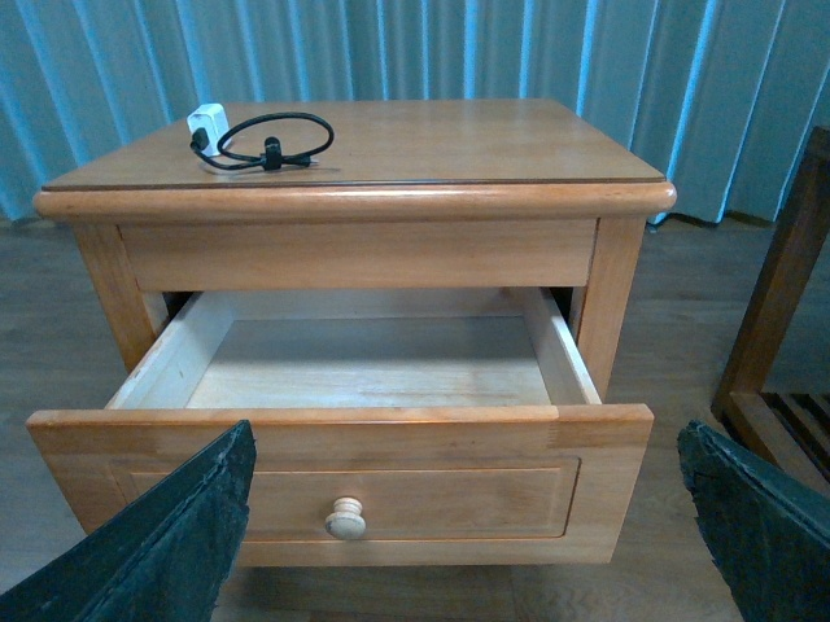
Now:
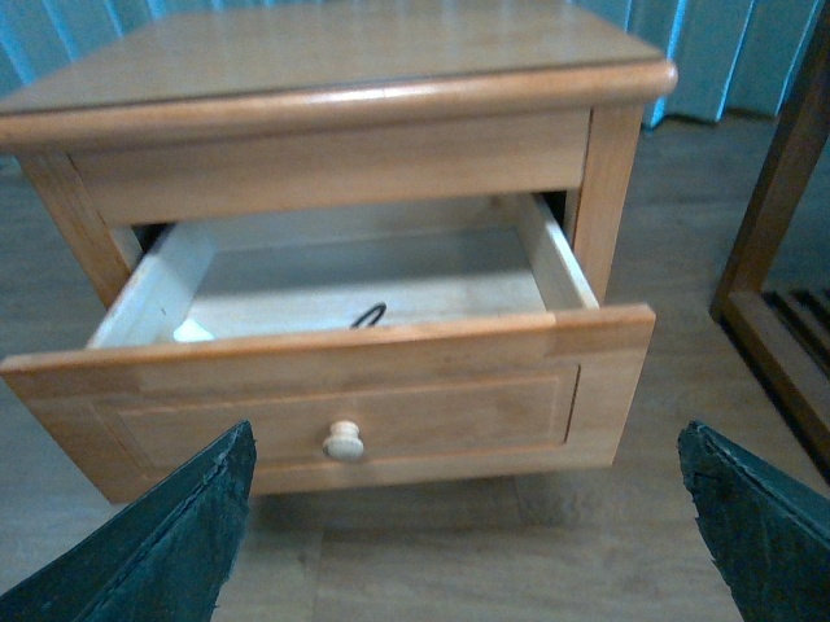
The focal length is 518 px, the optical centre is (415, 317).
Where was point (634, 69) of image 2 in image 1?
[637, 186]
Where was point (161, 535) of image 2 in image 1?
on the gripper
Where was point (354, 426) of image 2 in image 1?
[358, 504]
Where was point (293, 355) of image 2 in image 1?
[307, 430]
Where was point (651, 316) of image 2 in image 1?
[650, 416]
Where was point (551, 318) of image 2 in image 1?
[554, 410]
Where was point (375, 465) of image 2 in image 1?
[374, 545]
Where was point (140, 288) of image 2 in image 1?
[163, 351]
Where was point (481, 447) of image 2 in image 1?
[481, 534]
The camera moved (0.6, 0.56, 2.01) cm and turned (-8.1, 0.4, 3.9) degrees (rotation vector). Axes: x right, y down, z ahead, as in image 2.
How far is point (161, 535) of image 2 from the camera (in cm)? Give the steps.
In image 1: it moves with the camera, so can't triangulate
Depth by eye: about 7.0 cm
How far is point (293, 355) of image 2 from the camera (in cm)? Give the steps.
In image 1: (307, 430)
Lens distortion: small
Without the rotation = (307, 430) rotated by (8.1, -0.4, -3.9) degrees = (311, 362)
Shift in x = 311 - 293 = 18 px
Pixels from centre = 311 - 415 = -104 px
Depth = (focal length * move right - pixels from centre * move ahead) / shift = (518 * 0.6 - (-104) * 2.01) / 18 = (310.8 - (-209.04)) / 18 = 519.84 / 18 = 28.9 cm
